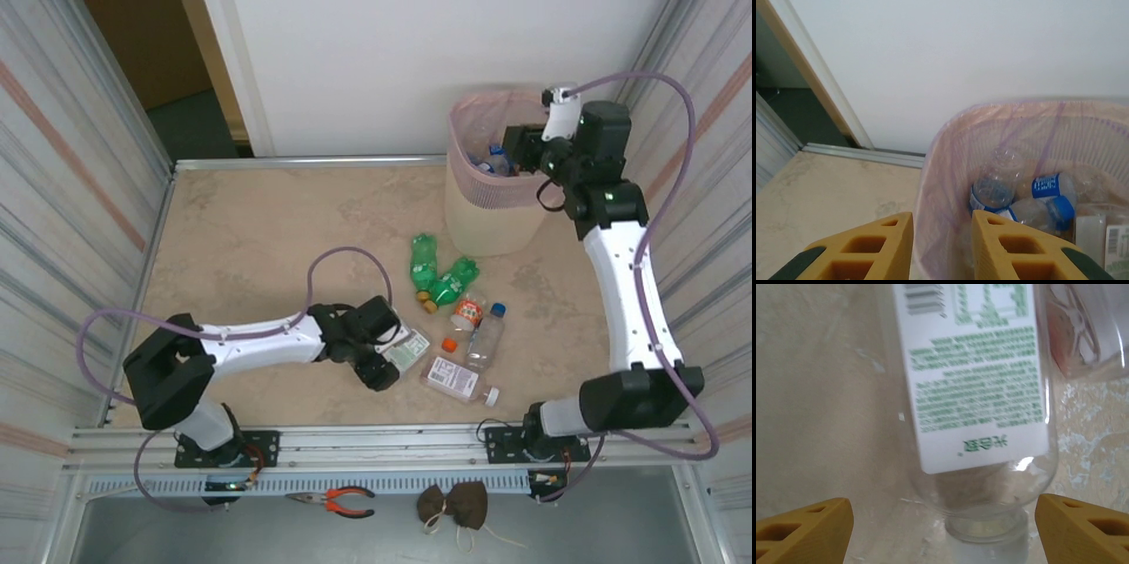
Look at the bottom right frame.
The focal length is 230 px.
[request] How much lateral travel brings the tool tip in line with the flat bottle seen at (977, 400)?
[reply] Maybe 1.4 centimeters right.
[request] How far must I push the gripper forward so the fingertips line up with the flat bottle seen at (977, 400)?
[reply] 1.5 centimeters along the approach axis.
